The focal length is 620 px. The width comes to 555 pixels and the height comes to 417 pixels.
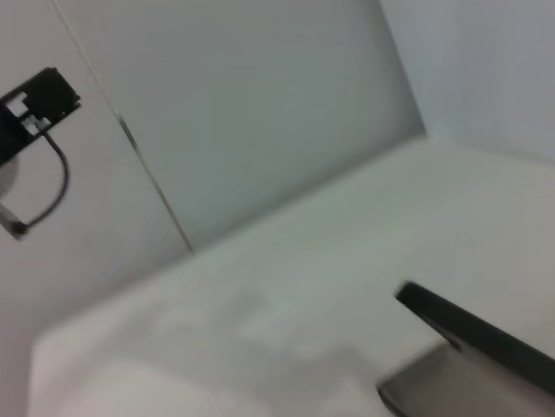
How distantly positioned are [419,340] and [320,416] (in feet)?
0.32

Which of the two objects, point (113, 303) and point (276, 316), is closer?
point (276, 316)

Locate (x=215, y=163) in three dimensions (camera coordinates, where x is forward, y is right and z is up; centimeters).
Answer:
(77.5, -7.7, 5.6)

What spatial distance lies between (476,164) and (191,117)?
0.34 m

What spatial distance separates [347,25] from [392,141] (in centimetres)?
16.8

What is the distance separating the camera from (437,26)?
0.69 metres

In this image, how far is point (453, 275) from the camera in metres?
0.54

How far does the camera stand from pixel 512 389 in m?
0.39

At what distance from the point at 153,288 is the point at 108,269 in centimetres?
7.5

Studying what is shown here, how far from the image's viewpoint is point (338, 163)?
82.7 cm

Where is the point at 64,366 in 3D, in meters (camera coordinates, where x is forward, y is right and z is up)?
(0.668, -0.226, -0.167)

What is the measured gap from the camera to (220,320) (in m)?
0.63

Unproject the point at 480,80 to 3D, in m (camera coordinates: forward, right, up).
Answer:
(0.674, 0.220, 0.139)

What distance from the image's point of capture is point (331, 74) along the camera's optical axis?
30.93 inches

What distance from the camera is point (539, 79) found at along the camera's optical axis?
1.983 feet

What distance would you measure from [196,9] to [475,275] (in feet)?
1.41

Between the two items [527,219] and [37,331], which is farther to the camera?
[37,331]

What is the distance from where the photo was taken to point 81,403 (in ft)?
1.95

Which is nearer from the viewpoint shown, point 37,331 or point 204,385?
point 204,385

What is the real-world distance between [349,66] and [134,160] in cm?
29.3

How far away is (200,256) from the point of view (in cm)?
77.0
